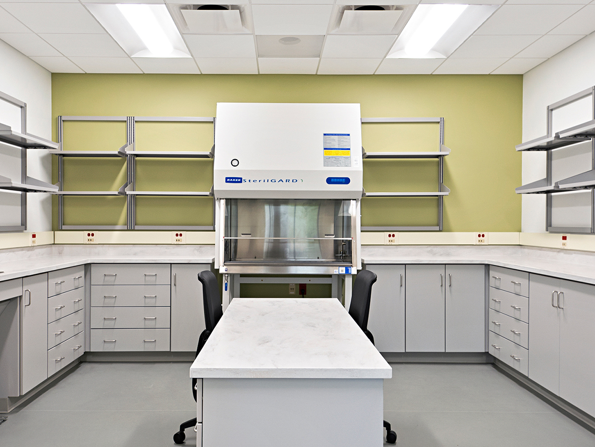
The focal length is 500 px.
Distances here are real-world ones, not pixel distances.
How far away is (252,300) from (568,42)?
3511 mm

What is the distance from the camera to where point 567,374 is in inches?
124

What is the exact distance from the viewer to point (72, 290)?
3982 millimetres

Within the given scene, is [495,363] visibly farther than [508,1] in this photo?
Yes

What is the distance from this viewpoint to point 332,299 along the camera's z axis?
272 cm

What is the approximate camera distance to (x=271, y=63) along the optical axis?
15.7 ft

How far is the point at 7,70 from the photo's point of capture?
4.23 meters

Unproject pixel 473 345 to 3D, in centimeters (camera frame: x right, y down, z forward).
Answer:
(155, 109, 443)

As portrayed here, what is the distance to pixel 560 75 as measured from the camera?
4502mm

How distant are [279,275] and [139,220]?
5.51ft

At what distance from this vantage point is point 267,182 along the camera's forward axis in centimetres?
428

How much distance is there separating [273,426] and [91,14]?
3.33 metres

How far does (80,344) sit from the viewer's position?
4174 mm

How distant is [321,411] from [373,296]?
9.56 ft

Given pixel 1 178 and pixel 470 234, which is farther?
pixel 470 234

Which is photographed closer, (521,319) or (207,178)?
(521,319)

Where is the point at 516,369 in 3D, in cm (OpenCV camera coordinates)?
(168, 113, 385)

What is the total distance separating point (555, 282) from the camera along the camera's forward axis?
3342 mm

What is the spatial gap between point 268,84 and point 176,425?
11.1ft

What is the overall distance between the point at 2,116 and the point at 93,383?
2332 mm

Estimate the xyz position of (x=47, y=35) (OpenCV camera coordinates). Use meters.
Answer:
(-2.03, -1.50, 4.06)
